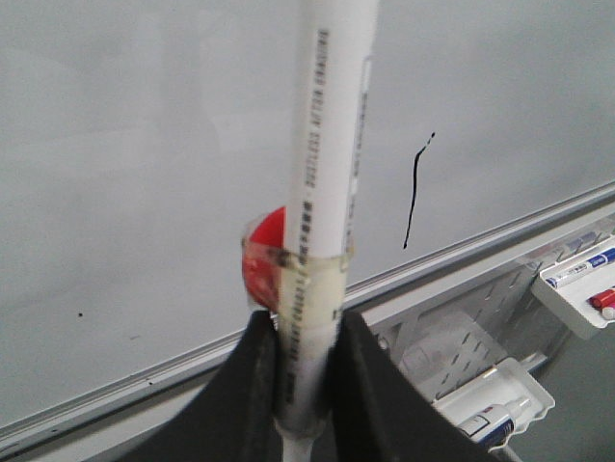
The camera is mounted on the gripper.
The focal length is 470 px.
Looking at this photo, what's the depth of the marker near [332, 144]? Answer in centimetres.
7.6 cm

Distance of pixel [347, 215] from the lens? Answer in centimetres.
8.4 cm

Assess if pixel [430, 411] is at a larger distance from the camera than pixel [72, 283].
no

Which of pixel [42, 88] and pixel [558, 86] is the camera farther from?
pixel [558, 86]

